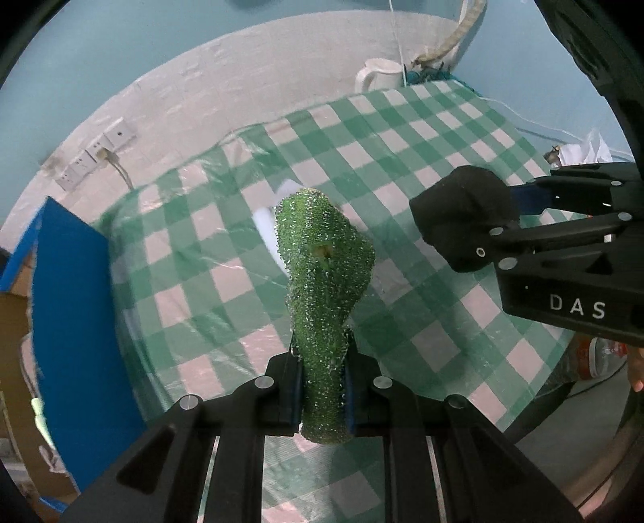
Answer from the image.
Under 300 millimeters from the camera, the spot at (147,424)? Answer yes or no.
Yes
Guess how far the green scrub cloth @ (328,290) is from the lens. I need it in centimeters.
9.8 centimeters
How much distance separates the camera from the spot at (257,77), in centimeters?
57.0 centimeters
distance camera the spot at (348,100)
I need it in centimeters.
26.8 centimeters
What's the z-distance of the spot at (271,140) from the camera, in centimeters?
25.4 centimeters
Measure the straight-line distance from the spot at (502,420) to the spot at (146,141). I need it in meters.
0.967 meters
